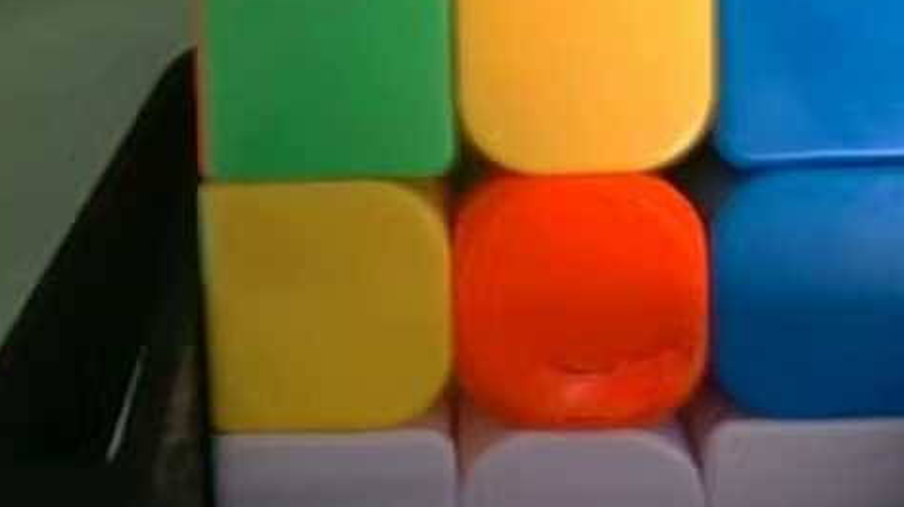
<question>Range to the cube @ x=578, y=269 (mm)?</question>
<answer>Depth: 88 millimetres.</answer>
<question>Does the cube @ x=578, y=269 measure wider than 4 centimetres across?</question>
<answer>no</answer>
